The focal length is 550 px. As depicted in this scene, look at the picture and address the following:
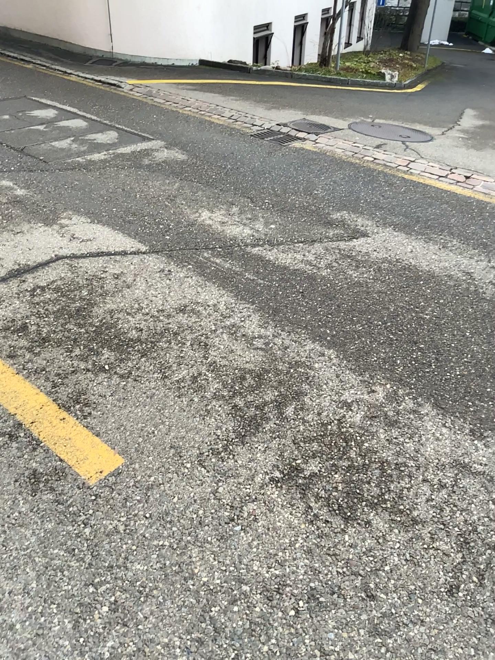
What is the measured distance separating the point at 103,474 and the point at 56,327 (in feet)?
3.27

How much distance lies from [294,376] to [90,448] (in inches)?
37.4

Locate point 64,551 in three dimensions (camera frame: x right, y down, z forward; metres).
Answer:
(-0.57, 0.71, 1.70)

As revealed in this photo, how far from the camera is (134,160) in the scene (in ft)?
16.2

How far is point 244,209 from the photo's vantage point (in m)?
4.16

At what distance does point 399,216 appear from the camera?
4.23 m

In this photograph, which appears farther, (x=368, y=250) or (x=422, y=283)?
(x=368, y=250)

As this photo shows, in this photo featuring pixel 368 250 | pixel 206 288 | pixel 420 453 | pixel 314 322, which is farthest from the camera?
pixel 368 250

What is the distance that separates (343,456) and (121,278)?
168 centimetres

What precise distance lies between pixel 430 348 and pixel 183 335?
1.25 meters

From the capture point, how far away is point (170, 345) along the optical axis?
8.66 feet

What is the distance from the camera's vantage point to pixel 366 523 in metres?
1.87

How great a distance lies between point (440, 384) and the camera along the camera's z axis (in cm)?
253

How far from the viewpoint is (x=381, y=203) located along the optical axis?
4438mm

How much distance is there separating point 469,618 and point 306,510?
58 centimetres

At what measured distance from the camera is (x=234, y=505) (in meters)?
1.90

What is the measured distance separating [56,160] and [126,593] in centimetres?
410

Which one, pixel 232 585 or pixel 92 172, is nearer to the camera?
pixel 232 585

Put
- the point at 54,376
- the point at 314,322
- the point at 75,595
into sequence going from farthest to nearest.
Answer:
the point at 314,322 > the point at 54,376 > the point at 75,595

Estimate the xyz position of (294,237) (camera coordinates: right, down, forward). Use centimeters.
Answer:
(33, -59, 379)

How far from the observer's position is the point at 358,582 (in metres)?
1.68

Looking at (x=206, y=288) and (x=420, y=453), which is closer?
(x=420, y=453)

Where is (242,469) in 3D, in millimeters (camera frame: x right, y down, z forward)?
(-15, 545, 2039)
